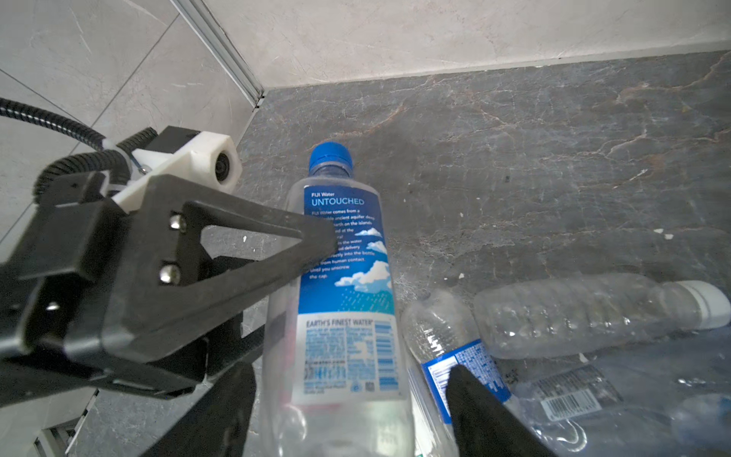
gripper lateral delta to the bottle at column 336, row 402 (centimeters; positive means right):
-0.3
